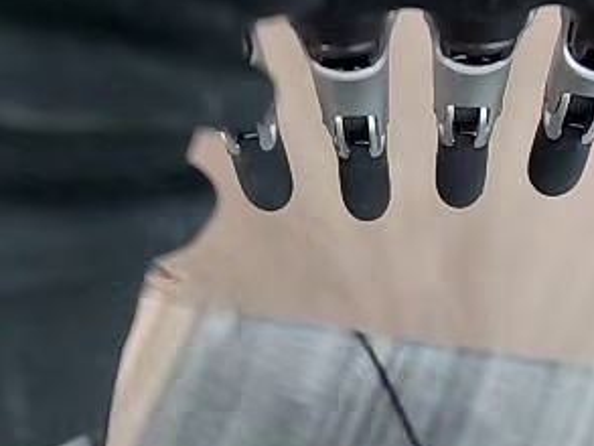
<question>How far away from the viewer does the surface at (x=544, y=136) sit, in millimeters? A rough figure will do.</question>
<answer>149 millimeters.</answer>
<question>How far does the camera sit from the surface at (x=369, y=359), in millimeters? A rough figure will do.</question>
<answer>647 millimeters.</answer>
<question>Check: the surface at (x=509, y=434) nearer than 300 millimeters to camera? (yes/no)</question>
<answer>No.</answer>
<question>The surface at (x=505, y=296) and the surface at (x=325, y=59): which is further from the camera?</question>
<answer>The surface at (x=505, y=296).</answer>
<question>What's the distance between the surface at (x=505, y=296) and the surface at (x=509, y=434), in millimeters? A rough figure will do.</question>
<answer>206 millimeters.</answer>
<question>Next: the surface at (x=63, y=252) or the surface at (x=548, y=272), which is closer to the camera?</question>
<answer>The surface at (x=63, y=252).</answer>
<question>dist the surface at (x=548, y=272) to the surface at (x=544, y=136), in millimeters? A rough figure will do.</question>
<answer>286 millimeters.</answer>
